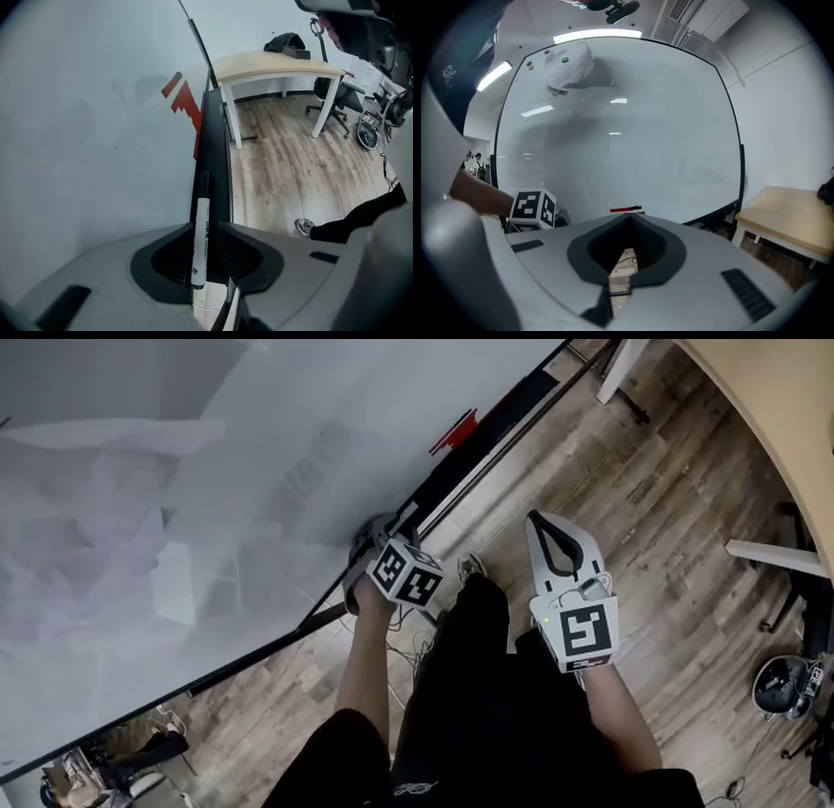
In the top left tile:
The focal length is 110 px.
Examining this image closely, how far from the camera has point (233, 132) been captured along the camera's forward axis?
45.59 inches

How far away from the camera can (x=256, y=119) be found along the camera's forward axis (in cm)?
133.6

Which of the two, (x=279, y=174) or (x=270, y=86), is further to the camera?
(x=270, y=86)

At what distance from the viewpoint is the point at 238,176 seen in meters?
1.033

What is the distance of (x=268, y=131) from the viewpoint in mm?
1183

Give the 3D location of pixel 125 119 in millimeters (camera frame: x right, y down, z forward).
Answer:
(-60, -35, 66)

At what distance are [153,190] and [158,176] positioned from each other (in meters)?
0.014

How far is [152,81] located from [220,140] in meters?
0.133

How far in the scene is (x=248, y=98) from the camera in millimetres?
1562

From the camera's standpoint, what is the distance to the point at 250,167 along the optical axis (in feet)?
3.399

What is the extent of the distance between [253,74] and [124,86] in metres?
0.784

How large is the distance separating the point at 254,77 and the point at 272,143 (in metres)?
0.743

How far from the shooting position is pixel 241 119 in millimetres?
1414

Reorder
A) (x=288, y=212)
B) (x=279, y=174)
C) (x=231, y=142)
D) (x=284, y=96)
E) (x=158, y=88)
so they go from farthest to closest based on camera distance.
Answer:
(x=284, y=96) → (x=231, y=142) → (x=279, y=174) → (x=288, y=212) → (x=158, y=88)

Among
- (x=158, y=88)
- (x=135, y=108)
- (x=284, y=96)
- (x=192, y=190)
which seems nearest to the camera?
(x=135, y=108)

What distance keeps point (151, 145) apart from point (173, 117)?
2.32 inches

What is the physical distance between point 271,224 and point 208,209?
0.921m

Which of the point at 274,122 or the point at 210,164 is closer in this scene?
the point at 210,164

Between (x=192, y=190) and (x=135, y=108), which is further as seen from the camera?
(x=192, y=190)

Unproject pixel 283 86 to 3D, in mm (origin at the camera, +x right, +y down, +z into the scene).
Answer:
(1215, -1246, 1309)

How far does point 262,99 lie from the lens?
1517 millimetres

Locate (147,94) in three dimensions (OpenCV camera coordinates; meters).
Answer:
(-0.057, -0.071, 0.087)

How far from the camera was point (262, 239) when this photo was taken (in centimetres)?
6.4
